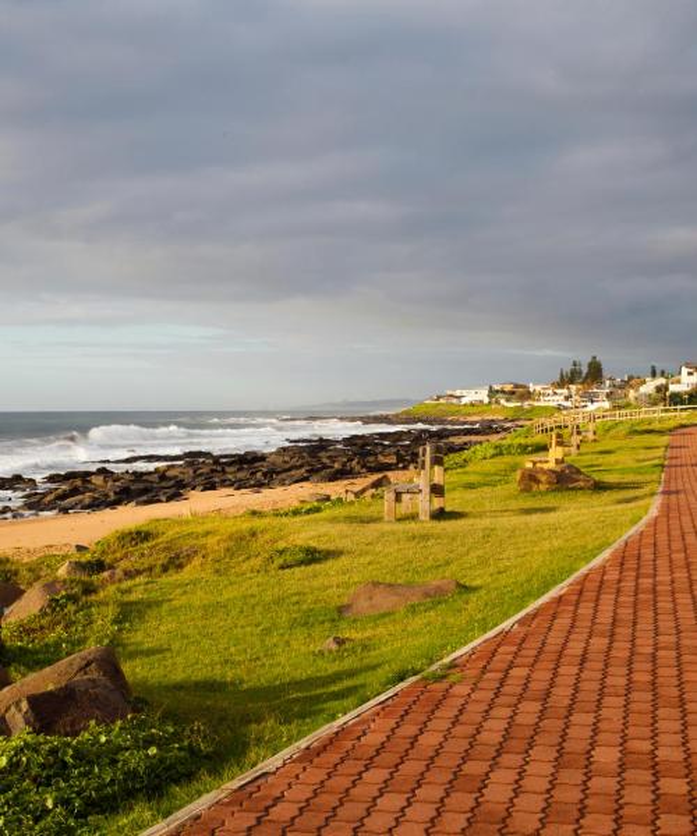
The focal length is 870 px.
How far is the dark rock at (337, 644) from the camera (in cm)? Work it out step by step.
Opposite edges: (324, 643), (350, 643)
Real size ≈ 33.5 cm
Size in pixels = 350 - 324 = 26 px
Depth = focal length * real size / size in pixels = 870 * 33.5 / 26 = 1121.0 cm
